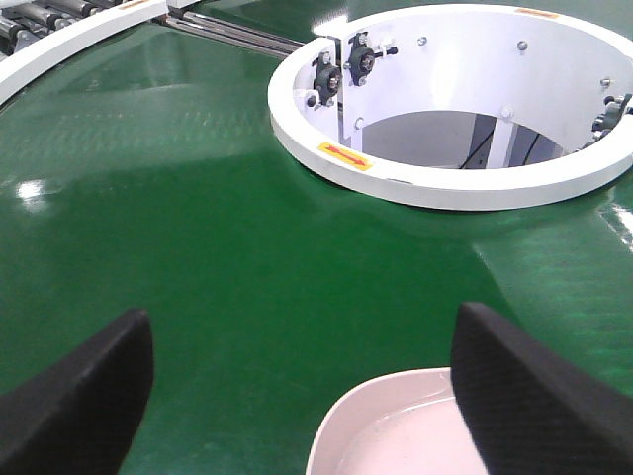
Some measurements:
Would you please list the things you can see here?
I can see a glossy green surface, a white ring-shaped structure with dark fittings, a pale pink object with a rim, some grey rods, part of another white curved edge, and two blurry dark gripper fingers.
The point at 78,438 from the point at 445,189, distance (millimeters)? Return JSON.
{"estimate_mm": 525}
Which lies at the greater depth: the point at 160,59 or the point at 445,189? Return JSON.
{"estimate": "point at 160,59"}
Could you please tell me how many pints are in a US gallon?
Eight pints.
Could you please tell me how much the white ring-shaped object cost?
I can't tell what it cost from a photo.
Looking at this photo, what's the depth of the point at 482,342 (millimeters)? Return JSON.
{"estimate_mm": 104}
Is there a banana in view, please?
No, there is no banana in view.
